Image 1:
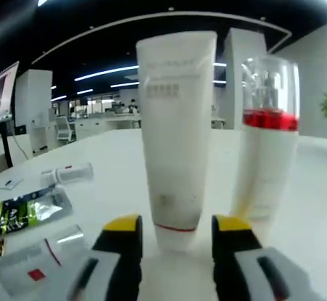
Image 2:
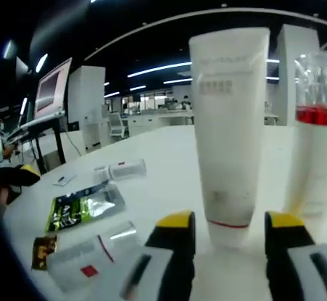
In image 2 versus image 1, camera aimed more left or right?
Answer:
left
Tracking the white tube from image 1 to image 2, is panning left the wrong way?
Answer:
yes
